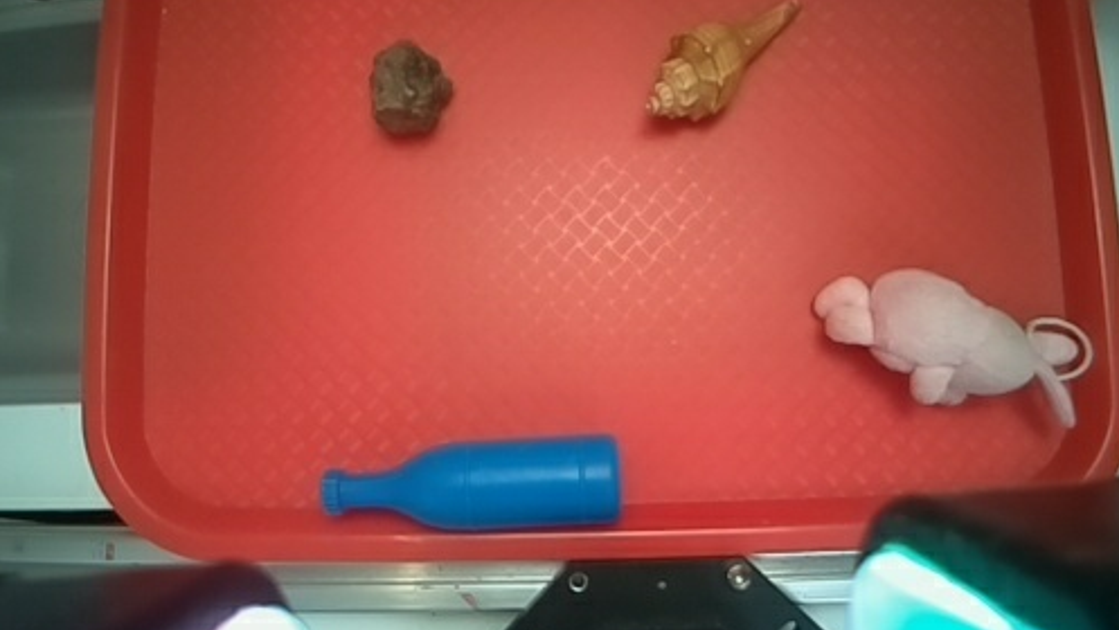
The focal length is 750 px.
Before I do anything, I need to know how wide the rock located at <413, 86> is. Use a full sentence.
For the rock located at <413, 86>, the width is 3.1 centimeters.
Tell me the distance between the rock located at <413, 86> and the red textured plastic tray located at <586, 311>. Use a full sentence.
The rock located at <413, 86> and the red textured plastic tray located at <586, 311> sit about 11.0 centimeters from each other.
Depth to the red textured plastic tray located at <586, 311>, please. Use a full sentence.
The camera's distance to the red textured plastic tray located at <586, 311> comes out to 29.5 centimeters.
